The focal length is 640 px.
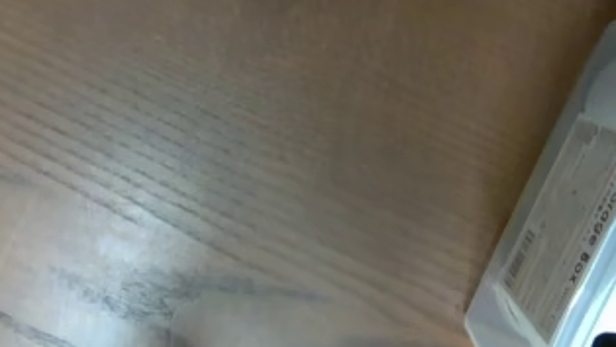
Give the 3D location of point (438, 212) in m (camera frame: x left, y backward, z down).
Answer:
(-0.060, -0.303, 0.018)

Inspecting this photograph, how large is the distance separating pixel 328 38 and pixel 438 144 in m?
0.070

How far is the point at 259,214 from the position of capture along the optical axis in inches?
11.63

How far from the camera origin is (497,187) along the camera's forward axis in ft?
0.992

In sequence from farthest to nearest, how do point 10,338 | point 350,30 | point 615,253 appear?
point 10,338 > point 350,30 > point 615,253

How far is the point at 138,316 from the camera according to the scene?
0.303 m

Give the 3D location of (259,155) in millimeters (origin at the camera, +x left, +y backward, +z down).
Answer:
(22, -289, -8)

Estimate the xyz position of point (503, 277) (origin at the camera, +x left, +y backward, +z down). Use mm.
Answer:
(-85, -287, 45)

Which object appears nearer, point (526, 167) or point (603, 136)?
point (603, 136)

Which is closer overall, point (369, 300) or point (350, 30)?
point (350, 30)

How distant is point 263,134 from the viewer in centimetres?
28.6

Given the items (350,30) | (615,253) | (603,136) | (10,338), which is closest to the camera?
(615,253)

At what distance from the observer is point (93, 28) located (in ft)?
0.880

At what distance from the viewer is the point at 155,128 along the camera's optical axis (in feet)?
0.923

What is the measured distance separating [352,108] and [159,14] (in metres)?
0.094

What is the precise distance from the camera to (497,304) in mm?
280

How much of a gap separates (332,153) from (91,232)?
11.7 centimetres

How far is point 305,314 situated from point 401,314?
0.046 meters

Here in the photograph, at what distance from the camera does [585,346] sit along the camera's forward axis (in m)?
0.220

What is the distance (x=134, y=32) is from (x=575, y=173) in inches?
7.52

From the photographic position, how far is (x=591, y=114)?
0.885 feet

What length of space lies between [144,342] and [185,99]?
120mm

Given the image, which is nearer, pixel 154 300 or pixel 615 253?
pixel 615 253
